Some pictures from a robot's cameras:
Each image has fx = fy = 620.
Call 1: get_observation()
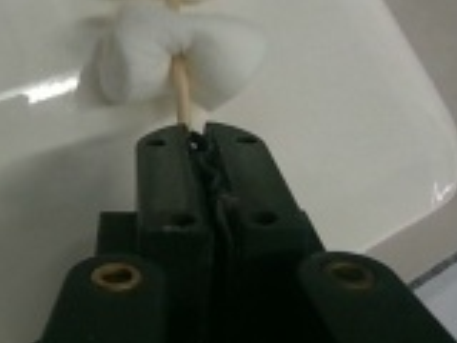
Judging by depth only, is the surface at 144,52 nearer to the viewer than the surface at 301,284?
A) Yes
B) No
B) No
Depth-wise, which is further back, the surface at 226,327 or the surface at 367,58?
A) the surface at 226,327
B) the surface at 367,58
B) the surface at 367,58
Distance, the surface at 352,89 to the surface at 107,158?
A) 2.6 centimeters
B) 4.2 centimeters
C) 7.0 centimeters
C) 7.0 centimeters
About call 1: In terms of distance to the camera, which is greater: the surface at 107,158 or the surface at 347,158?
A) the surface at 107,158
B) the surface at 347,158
B) the surface at 347,158
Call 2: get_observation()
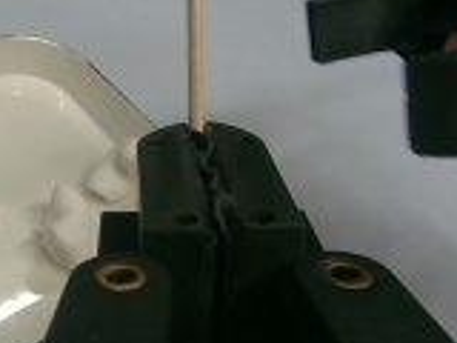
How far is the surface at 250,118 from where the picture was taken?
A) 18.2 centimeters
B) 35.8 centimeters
B) 35.8 centimeters
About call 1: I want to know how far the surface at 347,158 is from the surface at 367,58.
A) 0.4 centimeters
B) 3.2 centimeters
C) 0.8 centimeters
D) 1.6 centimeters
B) 3.2 centimeters
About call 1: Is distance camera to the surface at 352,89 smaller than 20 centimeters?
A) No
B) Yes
B) Yes
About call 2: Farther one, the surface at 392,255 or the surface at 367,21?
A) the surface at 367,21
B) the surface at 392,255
B) the surface at 392,255
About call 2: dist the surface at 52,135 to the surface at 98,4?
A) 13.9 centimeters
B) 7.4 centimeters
A) 13.9 centimeters
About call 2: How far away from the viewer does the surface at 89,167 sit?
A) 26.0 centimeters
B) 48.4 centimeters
A) 26.0 centimeters
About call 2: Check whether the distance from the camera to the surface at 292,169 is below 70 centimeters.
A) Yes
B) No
A) Yes
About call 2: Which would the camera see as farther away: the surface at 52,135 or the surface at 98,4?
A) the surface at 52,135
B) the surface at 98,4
B) the surface at 98,4
